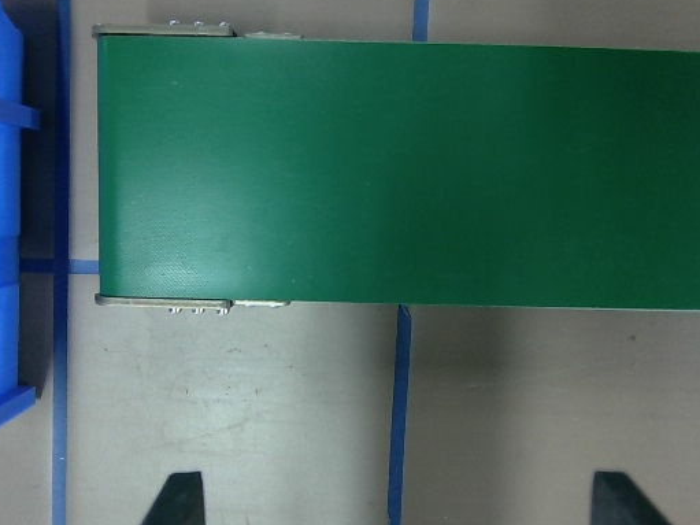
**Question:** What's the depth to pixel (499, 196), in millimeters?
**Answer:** 365

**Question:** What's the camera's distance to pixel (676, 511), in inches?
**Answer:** 17.9

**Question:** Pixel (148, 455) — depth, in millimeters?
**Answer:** 450

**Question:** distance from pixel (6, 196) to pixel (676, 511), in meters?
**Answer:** 0.507

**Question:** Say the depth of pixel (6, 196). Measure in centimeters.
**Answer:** 40.6

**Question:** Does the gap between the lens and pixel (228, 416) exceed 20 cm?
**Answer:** Yes

